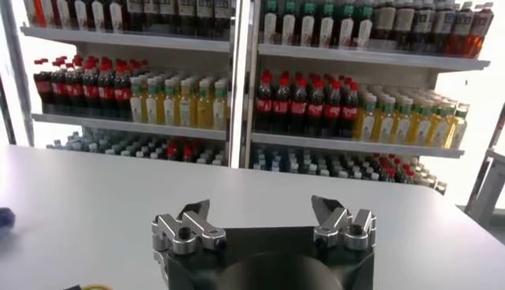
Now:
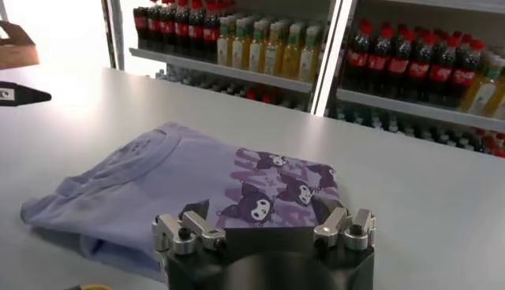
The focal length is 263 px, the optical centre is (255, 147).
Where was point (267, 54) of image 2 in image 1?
[181, 108]
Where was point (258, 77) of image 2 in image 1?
[175, 130]
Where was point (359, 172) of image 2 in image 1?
[247, 217]
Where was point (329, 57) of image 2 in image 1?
[235, 107]
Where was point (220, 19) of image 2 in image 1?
[131, 79]
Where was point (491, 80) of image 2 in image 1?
[370, 113]
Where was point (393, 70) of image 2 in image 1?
[295, 112]
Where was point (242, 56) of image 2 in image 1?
[157, 112]
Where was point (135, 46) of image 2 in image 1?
[39, 111]
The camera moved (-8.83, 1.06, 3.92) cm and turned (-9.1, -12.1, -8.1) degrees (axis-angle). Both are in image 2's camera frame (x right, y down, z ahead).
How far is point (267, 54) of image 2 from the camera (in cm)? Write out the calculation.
In image 1: (181, 108)
Lens distortion: small
Without the rotation = (181, 108) rotated by (9.1, 12.1, 8.1) degrees = (246, 60)
Parallax in x = 246 - 267 = -21 px
Pixels from centre = 246 - 255 = -9 px
Depth = (focal length * move right - pixels from centre * move ahead) / parallax = (263 * (-8.83) - (-9) * 3.92) / (-21) = (-2322.29 - (-35.28)) / (-21) = -2287.01 / (-21) = 108.9 cm
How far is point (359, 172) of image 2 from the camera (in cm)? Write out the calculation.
In image 1: (247, 217)
Lens distortion: small
Without the rotation = (247, 217) rotated by (9.1, 12.1, 8.1) degrees = (296, 176)
Parallax in x = 296 - 359 = -63 px
Pixels from centre = 296 - 255 = 41 px
Depth = (focal length * move right - pixels from centre * move ahead) / parallax = (263 * (-8.83) - 41 * 3.92) / (-63) = (-2322.29 - 160.72) / (-63) = -2483.01 / (-63) = 39.4 cm
